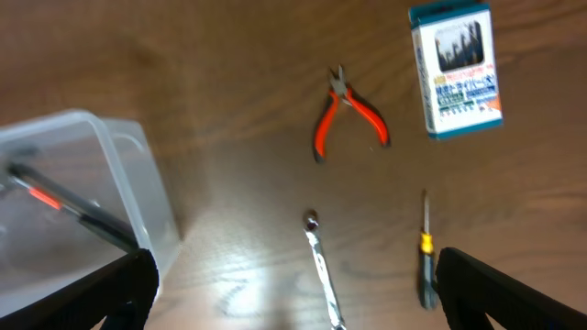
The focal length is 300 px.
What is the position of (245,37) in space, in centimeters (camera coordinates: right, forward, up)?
(-5.1, 33.1, 14.1)

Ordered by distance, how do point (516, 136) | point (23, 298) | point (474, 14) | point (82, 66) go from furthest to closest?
point (23, 298), point (516, 136), point (82, 66), point (474, 14)

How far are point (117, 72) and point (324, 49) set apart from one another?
235 mm

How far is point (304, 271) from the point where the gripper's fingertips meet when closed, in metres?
0.302

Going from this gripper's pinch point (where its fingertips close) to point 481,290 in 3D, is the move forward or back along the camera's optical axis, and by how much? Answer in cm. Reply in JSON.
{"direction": "back", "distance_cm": 2.2}

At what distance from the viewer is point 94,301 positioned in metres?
0.067

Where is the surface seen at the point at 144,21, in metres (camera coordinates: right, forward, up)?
(-0.161, 0.326, 0.157)

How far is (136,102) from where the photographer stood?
340 mm

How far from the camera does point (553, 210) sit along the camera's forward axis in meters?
0.370

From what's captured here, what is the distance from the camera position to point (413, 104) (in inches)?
13.61

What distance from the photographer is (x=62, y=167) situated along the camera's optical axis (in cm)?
35.1

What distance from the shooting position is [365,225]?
369mm

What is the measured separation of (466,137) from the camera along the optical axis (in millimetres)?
353

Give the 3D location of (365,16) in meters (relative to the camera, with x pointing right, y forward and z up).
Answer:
(0.083, 0.329, 0.164)

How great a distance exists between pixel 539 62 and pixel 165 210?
47.3 cm

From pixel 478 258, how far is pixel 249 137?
0.328 m

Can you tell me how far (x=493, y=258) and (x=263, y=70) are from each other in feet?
1.222

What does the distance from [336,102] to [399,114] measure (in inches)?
3.09

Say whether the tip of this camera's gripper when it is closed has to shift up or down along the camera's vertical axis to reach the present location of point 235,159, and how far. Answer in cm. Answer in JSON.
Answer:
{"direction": "up", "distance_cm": 3.9}

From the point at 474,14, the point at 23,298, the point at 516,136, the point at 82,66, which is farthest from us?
the point at 23,298

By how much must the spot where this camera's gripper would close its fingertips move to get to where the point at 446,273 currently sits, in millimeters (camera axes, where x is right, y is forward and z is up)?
(48, -5, 1)

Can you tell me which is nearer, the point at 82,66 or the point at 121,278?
the point at 121,278

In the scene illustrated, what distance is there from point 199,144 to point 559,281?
49.3cm

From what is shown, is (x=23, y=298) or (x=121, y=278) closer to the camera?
(x=121, y=278)

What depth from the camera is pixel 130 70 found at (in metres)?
0.334

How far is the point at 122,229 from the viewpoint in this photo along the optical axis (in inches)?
14.33

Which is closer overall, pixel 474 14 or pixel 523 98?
pixel 474 14
